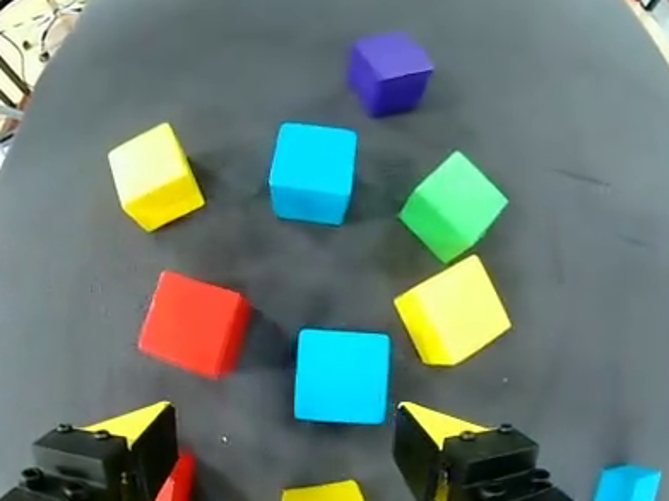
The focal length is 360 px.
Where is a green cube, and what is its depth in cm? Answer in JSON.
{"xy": [454, 206], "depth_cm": 12.5}
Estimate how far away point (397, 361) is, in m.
0.141
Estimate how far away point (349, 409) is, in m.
0.109
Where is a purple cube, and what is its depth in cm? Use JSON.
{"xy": [389, 72], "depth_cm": 14.0}
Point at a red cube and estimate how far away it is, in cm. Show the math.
Location: (197, 324)
Edges: (182, 367), (210, 283)
Size in pixels = sqrt((210 - 182)**2 + (367 - 283)**2) = 89 px
Physical size ~ 3.0 cm
Depth = focal length * physical size / size in pixels = 360 * 3.0 / 89 = 12.1 cm
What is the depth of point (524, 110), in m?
0.169
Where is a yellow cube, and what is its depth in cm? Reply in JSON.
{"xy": [454, 312], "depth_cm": 11.5}
